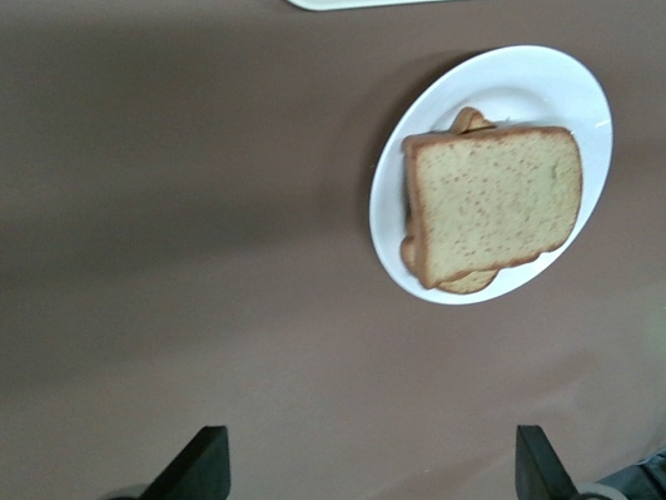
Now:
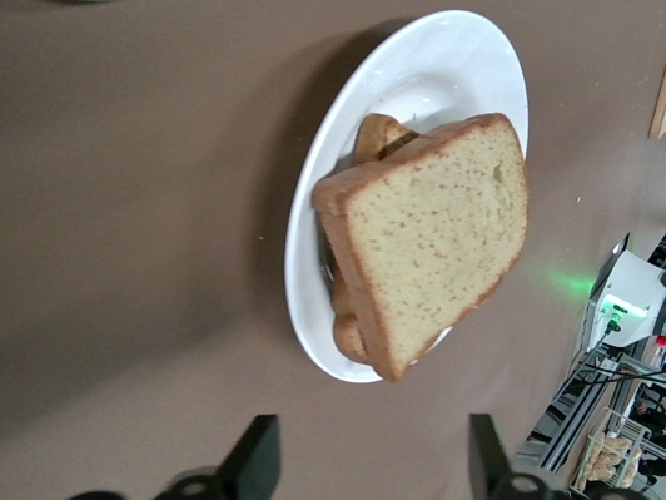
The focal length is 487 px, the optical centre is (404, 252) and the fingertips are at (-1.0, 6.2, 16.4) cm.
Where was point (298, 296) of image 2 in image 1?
[379, 210]
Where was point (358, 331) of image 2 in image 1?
[413, 247]
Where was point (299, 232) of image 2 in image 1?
[388, 163]
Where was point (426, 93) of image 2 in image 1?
[519, 104]
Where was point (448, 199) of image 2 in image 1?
[499, 175]
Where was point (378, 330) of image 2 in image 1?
[422, 245]
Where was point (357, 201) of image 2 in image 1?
[426, 151]
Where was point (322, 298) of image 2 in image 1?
[398, 221]
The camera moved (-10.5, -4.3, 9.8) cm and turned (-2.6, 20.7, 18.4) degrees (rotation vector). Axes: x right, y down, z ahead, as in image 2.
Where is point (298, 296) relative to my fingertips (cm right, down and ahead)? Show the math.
Match in image 1: (379, 210)
Lens distortion: small
Corrected for the turn = (379, 210) rotated by (2.6, -20.7, -18.4) degrees = (176, 224)
Parallax in x = 176 − 298 = -122 px
Pixels from centre = 176 − 404 = -228 px
Depth = (focal length × move right − pixels from centre × move ahead) / parallax = (487 × (-10.5) − (-228) × 9.8) / (-122) = (-5113.5 − (-2234.4)) / (-122) = -2879.1 / (-122) = 23.6 cm
Right of the camera = (x − centre x) × depth / focal length = (298 − 404) × 23.6 / 487 = -5.1 cm
Down from the camera = (y − centre y) × depth / focal length = (296 − 252) × 23.6 / 487 = 2.1 cm
Offset = (right, down, depth) − fingertips = (-5.1, 2.1, 23.6) − (-1.0, 6.2, 16.4) = (-4.1, -4.1, 7.2) cm
If I closed now, would that point be between the fingertips? no
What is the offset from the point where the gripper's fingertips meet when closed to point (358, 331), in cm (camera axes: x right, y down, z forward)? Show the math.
Match in image 1: (413, 247)
Lens distortion: small
Corrected for the turn = (413, 247) rotated by (2.6, -20.7, -18.4) degrees = (227, 251)
Parallax in x = 227 − 358 = -131 px
Pixels from centre = 227 − 404 = -177 px
Depth = (focal length × move right − pixels from centre × move ahead) / parallax = (487 × (-10.5) − (-177) × 9.8) / (-131) = (-5113.5 − (-1734.6)) / (-131) = -3378.9 / (-131) = 25.8 cm
Right of the camera = (x − centre x) × depth / focal length = (358 − 404) × 25.8 / 487 = -2.4 cm
Down from the camera = (y − centre y) × depth / focal length = (331 − 252) × 25.8 / 487 = 4.2 cm
Offset = (right, down, depth) − fingertips = (-2.4, 4.2, 25.8) − (-1.0, 6.2, 16.4) = (-1.4, -2.0, 9.4) cm
If I closed now, would that point be between the fingertips? no
